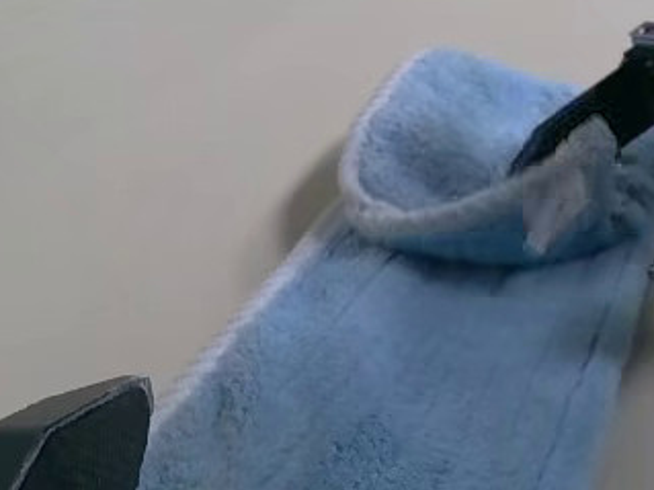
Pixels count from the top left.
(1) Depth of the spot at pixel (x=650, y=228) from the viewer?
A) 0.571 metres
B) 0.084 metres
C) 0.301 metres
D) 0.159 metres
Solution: C)
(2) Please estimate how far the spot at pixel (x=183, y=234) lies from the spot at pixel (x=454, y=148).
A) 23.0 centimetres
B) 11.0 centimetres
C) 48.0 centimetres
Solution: B)
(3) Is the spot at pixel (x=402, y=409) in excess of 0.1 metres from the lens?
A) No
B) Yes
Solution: B)
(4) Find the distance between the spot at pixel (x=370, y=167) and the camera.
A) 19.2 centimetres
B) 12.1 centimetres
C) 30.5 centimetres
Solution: C)
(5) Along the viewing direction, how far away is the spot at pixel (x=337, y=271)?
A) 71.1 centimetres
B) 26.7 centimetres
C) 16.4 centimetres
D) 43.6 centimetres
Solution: B)
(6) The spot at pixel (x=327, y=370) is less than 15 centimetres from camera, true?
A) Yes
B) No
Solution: B)
